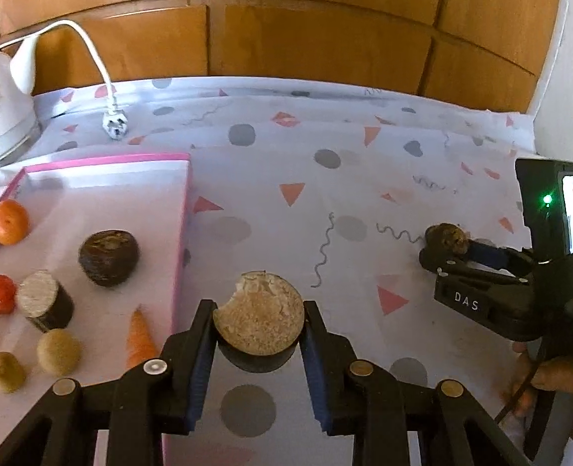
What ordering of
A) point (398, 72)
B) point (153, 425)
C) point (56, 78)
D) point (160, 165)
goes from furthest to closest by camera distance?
point (398, 72) > point (56, 78) > point (160, 165) > point (153, 425)

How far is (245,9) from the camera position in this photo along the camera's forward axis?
0.359 metres

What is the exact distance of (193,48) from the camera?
1.266ft

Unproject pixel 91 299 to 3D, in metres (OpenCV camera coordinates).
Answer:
(-0.130, 0.046, 0.173)

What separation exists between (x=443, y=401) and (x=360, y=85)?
523 millimetres

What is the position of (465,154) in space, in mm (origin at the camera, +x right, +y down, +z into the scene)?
(279, -117, 406)

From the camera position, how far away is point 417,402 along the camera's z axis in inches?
2.65

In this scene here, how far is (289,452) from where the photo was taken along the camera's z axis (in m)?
0.133

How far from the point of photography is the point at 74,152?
10.35 inches

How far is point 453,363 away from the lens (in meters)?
0.182

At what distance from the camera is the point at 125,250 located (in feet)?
0.594

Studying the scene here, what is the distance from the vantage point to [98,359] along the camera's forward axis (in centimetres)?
14.6

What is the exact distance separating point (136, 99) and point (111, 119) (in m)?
0.094

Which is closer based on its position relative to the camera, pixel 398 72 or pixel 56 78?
pixel 56 78

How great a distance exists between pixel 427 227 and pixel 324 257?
12.3 centimetres

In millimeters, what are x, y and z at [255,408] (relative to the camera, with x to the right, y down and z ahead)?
(-15, 96, 149)

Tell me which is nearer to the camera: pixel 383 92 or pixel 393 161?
pixel 393 161

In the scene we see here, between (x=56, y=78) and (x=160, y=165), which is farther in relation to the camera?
(x=56, y=78)

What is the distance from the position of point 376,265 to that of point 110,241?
0.200 meters

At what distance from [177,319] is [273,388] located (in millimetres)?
71

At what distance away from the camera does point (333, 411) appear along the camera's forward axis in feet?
0.212

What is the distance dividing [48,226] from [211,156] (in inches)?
7.05

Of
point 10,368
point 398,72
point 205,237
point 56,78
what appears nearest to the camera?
point 10,368
